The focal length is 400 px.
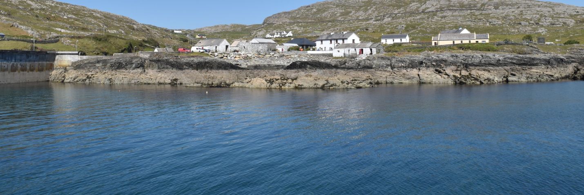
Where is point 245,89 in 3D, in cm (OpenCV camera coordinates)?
(-851, -143, 7306)

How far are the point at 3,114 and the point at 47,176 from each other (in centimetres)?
2871

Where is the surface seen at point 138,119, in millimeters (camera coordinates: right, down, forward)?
(-15329, 2199, 39656)

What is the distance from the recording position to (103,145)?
28469 mm

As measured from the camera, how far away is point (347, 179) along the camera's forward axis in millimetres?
21141

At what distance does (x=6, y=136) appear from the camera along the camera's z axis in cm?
3173

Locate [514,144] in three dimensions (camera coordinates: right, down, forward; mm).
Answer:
(15708, 3283, 28047)

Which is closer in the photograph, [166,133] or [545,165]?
[545,165]

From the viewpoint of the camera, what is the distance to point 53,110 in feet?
154

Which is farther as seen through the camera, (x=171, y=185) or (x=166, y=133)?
(x=166, y=133)

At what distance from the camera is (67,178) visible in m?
21.3

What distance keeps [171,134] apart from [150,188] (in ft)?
42.5

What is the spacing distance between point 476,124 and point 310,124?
48.8ft

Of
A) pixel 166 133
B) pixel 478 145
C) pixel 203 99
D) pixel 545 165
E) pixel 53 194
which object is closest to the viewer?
pixel 53 194

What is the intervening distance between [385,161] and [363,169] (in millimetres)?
2184

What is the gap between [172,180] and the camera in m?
20.8

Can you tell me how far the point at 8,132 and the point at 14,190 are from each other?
57.1 feet

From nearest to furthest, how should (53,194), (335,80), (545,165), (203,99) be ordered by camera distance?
(53,194), (545,165), (203,99), (335,80)

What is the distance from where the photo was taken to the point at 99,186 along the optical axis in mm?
20094

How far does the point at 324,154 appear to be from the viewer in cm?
2616

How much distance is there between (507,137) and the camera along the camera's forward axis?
3023 cm

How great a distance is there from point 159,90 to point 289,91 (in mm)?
24106
